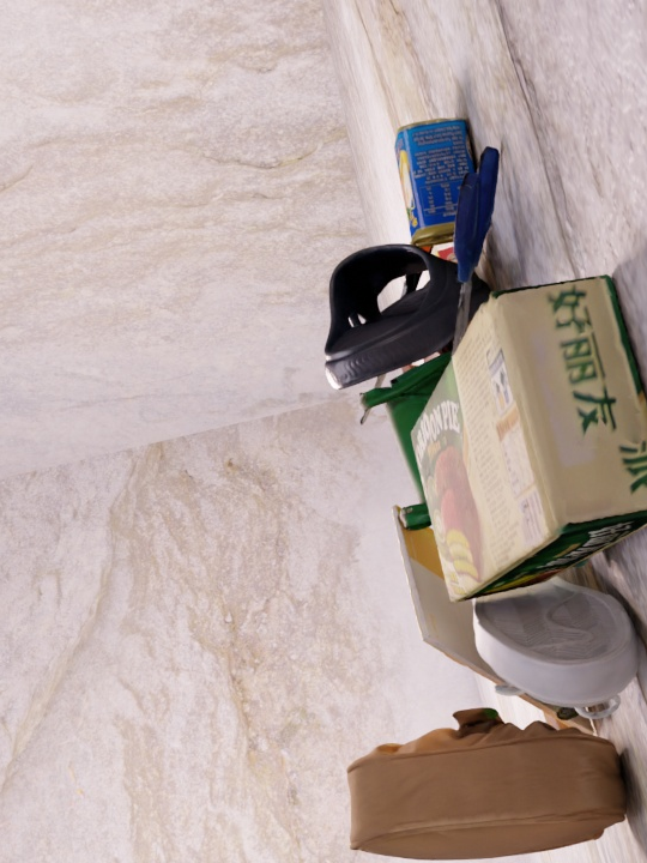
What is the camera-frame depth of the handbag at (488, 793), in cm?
82.1
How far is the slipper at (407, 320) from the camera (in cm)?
82.4
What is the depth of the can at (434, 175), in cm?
84.2
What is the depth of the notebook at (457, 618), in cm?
89.1
